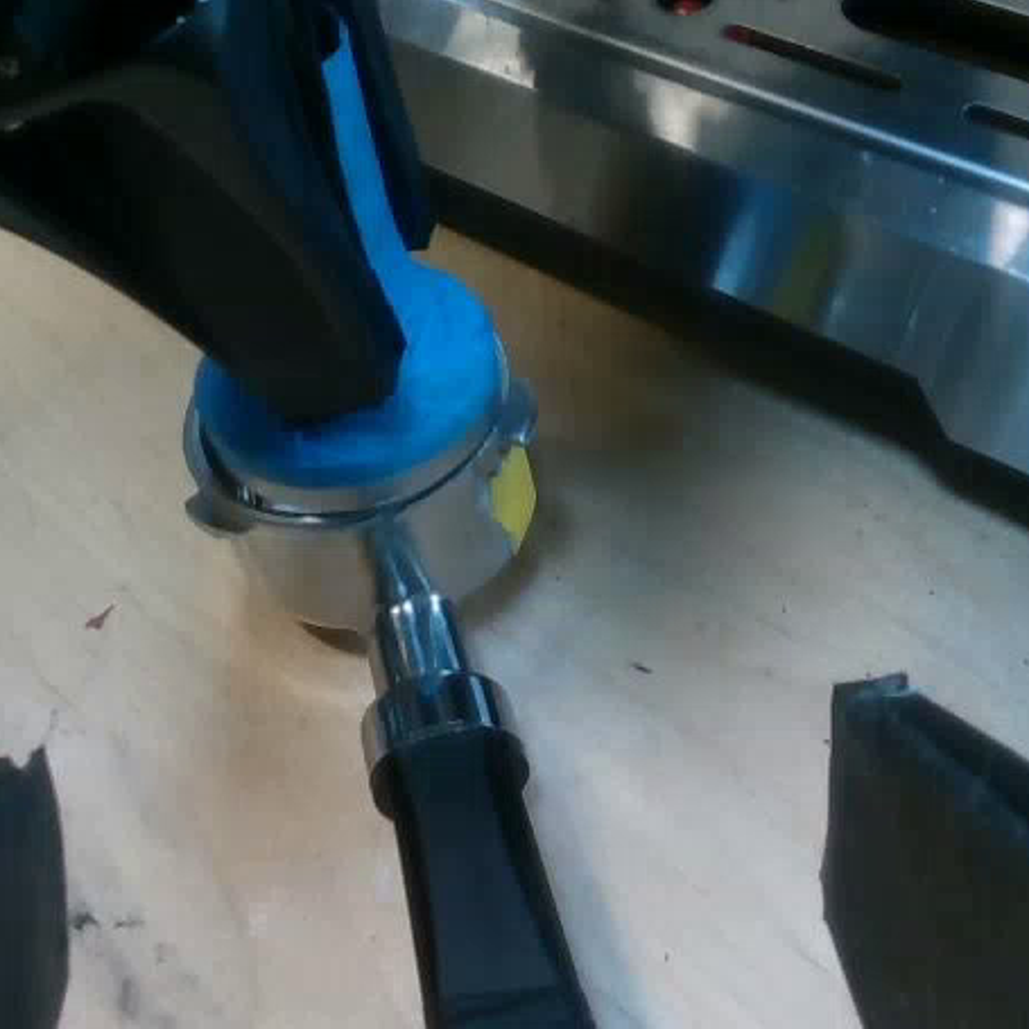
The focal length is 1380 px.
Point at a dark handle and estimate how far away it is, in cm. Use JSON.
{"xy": [496, 966], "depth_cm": 19.2}
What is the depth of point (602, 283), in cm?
30.6
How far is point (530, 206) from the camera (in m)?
0.286
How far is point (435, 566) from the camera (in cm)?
23.5
